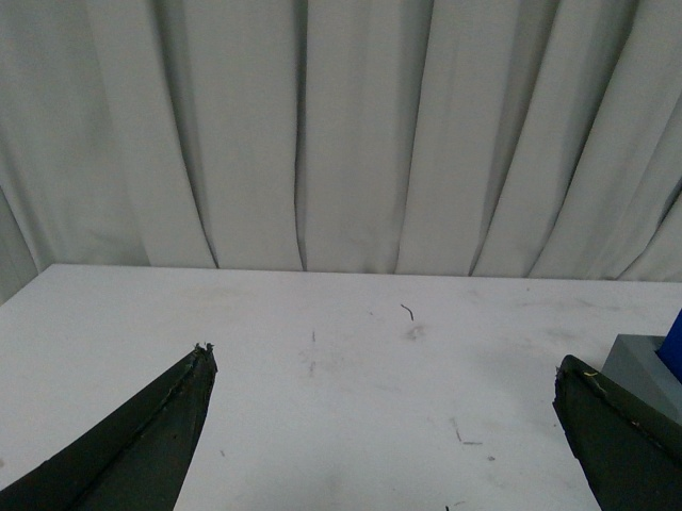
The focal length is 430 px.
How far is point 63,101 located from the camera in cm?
47.7

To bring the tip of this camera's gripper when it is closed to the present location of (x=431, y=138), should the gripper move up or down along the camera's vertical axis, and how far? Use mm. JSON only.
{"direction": "up", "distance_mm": 161}

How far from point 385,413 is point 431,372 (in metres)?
0.079

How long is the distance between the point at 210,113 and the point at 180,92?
39mm

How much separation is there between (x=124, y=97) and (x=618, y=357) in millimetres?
574

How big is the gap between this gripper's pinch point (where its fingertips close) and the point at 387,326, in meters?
0.427

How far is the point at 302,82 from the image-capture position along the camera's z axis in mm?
460

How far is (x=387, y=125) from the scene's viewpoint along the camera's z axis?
47.6 centimetres

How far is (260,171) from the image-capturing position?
0.510 meters

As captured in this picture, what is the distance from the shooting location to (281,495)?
0.336m

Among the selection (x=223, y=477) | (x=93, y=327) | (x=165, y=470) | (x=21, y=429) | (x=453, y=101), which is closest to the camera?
(x=165, y=470)

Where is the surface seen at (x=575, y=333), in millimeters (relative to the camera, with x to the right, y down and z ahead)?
(291, 89, 523)

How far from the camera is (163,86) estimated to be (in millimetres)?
451

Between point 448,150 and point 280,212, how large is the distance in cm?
21.8

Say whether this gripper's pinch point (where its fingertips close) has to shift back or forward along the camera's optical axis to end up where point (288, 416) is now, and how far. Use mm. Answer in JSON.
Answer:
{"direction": "forward", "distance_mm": 299}

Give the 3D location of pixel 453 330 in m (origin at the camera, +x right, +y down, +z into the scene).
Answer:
(0.138, 0.084, 0.518)

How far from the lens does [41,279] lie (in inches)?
23.16

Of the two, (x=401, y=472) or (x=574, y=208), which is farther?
(x=574, y=208)

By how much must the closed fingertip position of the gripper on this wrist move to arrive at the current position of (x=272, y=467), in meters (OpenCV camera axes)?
(-0.066, 0.152, 0.254)

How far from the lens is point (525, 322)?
540 millimetres

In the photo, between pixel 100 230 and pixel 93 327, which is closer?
pixel 93 327

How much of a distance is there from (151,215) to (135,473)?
53.6 cm

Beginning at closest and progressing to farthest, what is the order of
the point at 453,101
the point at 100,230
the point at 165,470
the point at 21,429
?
the point at 165,470 → the point at 21,429 → the point at 453,101 → the point at 100,230

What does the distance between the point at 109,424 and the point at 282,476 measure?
1.037 ft

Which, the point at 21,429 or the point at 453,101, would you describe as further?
the point at 453,101

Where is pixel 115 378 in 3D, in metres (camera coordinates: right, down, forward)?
(-0.233, 0.121, 0.437)

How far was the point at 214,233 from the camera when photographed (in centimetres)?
57.4
